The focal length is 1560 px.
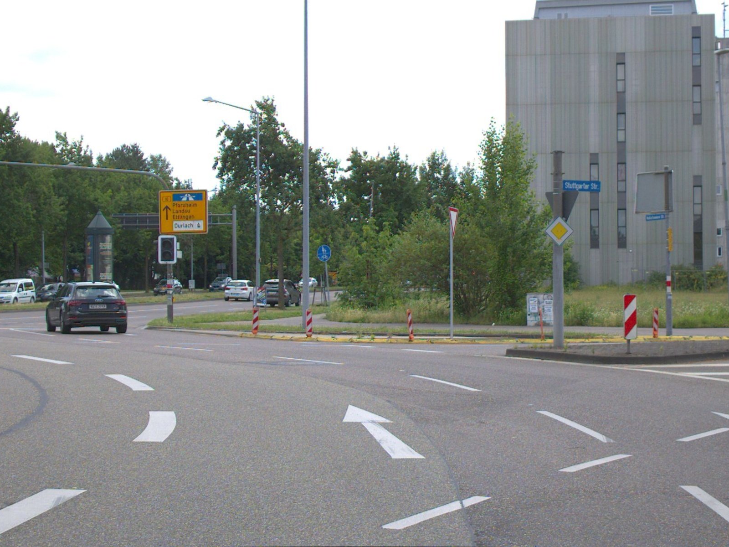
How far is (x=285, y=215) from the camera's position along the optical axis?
3115 inches

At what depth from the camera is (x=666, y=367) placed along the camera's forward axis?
24.3m

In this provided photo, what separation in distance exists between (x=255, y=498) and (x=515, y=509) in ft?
5.24

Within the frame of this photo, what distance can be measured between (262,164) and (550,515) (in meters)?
69.2

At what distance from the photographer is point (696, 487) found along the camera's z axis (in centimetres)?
1062

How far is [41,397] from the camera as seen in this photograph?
1679 centimetres

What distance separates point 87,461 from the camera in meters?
11.4

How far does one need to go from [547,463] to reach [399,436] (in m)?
2.19

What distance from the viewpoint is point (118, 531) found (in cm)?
837

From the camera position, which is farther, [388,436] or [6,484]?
[388,436]

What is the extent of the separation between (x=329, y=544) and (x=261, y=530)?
57 centimetres

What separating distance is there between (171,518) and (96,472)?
198 centimetres

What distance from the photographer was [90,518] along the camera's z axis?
8765 millimetres

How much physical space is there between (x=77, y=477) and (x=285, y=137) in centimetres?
6829

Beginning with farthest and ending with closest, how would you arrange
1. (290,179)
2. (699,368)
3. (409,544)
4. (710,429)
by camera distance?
(290,179) → (699,368) → (710,429) → (409,544)

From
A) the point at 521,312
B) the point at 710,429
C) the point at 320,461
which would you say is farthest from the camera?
the point at 521,312

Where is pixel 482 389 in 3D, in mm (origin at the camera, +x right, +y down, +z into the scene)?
(1444, 1403, 19144)

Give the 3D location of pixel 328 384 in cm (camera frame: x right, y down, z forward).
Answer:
(-45, 137, 1947)

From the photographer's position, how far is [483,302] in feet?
170

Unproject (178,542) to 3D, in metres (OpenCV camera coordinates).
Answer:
(-0.96, 1.38, 8.07)

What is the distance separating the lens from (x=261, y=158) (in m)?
78.2

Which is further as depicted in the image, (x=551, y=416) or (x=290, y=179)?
(x=290, y=179)

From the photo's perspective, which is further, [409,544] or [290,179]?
[290,179]
